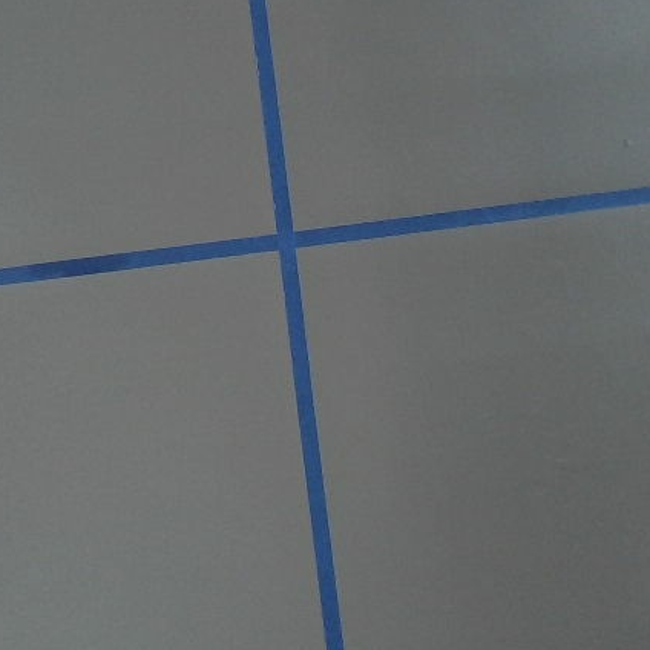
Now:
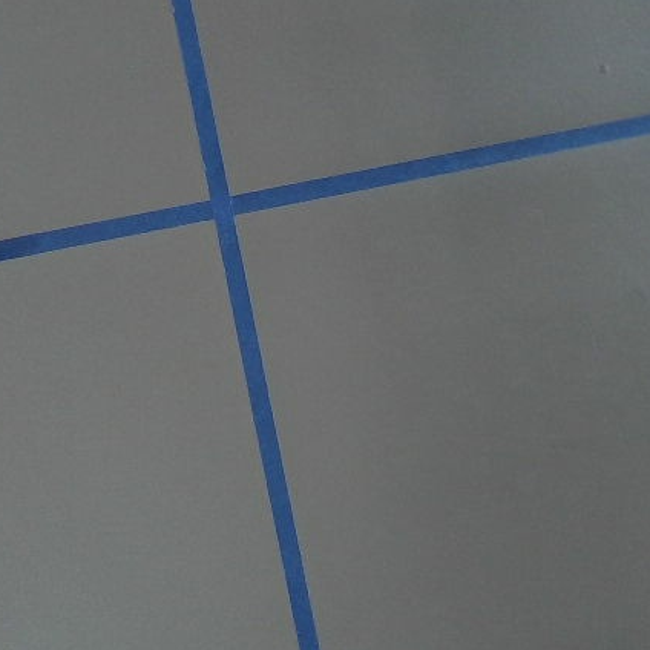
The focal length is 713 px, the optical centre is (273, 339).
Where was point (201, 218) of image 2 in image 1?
[268, 249]
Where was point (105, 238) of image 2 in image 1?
[184, 260]
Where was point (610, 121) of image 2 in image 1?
[630, 188]
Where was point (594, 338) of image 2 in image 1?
[604, 376]
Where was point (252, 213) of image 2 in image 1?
[311, 247]
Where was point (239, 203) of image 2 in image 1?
[301, 238]
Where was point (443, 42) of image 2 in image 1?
[487, 111]
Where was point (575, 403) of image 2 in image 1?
[584, 434]
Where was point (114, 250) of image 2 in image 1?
[190, 271]
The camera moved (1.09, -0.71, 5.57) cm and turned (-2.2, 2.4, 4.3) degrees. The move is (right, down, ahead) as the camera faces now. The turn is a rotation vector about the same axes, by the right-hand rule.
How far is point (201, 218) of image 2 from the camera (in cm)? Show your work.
In image 1: (268, 249)
Lens distortion: small
Corrected for the turn = (268, 249) rotated by (2.2, -2.4, -4.3) degrees = (230, 223)
Disparity in x = 230 - 201 = 29 px
Pixels from centre = 230 - 273 = -43 px
Depth = (focal length · move right - pixels from centre · move ahead) / disparity = (713 · 1.09 - (-43) · 5.57) / 29 = (777.17 - (-239.51)) / 29 = 1016.68 / 29 = 35.1 cm
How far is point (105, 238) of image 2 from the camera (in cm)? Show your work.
In image 1: (184, 260)
Lens distortion: small
Corrected for the turn = (184, 260) rotated by (2.2, -2.4, -4.3) degrees = (146, 240)
Disparity in x = 146 - 105 = 41 px
Pixels from centre = 146 - 273 = -127 px
Depth = (focal length · move right - pixels from centre · move ahead) / disparity = (713 · 1.09 - (-127) · 5.57) / 41 = (777.17 - (-707.39)) / 41 = 1484.56 / 41 = 36.2 cm
